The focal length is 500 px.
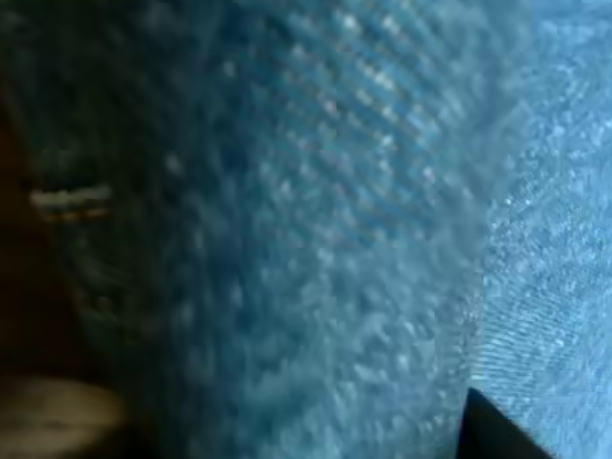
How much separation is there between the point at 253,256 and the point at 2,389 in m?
0.05

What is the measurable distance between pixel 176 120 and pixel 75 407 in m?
0.06

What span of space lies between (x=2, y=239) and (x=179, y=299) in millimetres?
30

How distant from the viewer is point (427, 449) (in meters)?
0.07

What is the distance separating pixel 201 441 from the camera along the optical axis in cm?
5.8

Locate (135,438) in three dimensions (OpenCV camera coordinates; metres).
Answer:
(-0.023, 0.029, 0.070)

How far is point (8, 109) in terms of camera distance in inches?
2.58

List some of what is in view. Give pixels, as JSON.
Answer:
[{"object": "blue cloth", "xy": [352, 216]}]

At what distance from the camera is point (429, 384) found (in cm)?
6.9

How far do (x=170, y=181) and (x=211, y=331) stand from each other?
0.056ft

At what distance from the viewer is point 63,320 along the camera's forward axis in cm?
7.7

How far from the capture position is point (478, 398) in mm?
82

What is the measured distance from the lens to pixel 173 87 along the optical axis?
0.05 metres

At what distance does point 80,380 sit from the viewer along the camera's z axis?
81 millimetres

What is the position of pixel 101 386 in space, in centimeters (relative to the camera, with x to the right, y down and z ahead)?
(-3.4, 2.6, 8.4)
